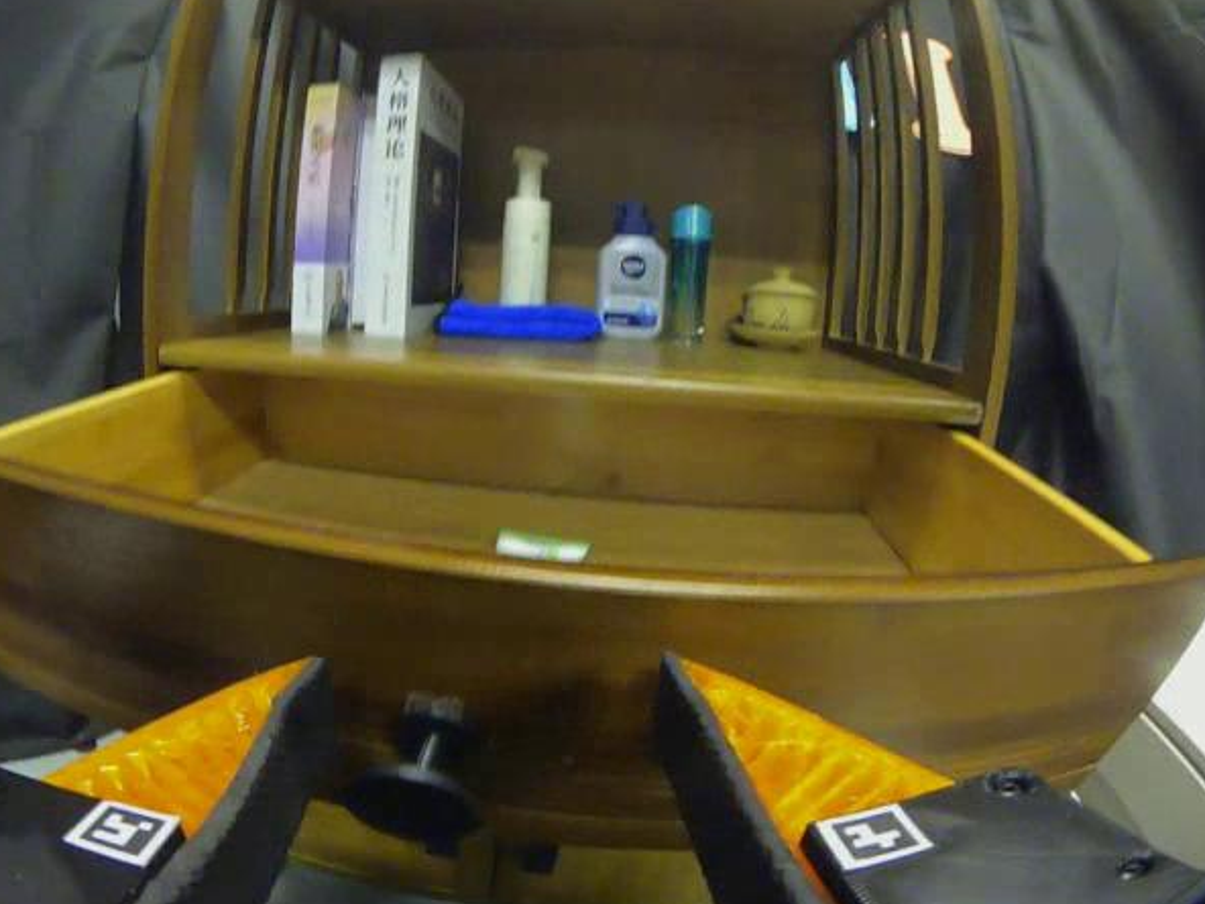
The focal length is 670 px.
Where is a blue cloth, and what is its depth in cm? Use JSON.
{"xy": [515, 318], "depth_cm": 53.0}
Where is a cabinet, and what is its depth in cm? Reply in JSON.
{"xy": [577, 257], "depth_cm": 66.3}
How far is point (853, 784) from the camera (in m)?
0.082
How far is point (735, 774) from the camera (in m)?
0.090
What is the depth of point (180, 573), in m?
0.158
